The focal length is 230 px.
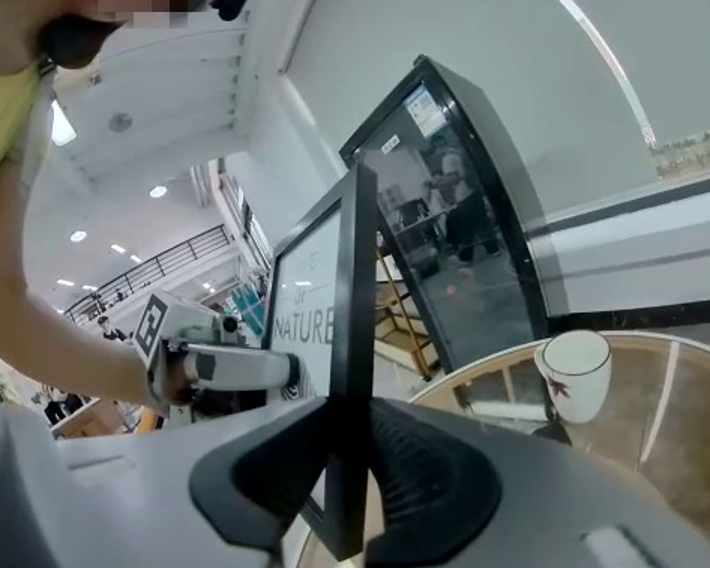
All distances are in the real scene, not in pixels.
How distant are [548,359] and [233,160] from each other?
4.14 meters

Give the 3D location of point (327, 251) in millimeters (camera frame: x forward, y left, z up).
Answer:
(132, 16, 19)

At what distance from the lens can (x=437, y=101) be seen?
389 mm

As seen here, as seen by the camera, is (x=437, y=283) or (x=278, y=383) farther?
(x=437, y=283)

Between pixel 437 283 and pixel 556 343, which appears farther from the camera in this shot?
pixel 437 283

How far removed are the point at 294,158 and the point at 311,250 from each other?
6.655 feet

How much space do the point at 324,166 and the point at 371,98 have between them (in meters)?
0.64

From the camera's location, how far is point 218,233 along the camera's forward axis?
682.0 centimetres

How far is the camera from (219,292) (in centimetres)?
674.5

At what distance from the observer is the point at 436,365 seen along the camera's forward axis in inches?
42.13

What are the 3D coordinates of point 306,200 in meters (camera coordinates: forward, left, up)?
(1.985, 0.437, 0.764)

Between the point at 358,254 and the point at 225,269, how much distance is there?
8.02 meters

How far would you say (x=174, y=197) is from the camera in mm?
5510

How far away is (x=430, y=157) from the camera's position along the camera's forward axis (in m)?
0.47

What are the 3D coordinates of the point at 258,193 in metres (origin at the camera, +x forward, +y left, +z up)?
(2.869, 1.319, 1.255)

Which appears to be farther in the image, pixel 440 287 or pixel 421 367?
pixel 421 367

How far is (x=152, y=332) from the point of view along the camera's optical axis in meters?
0.16

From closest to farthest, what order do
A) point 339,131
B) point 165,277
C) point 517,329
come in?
point 517,329
point 339,131
point 165,277

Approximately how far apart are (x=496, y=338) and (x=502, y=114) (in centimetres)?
93.6

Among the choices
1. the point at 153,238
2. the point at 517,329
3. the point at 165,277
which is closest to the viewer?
the point at 517,329

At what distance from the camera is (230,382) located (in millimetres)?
137

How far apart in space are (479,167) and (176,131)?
2948 millimetres

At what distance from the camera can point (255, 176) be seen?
8.832 feet
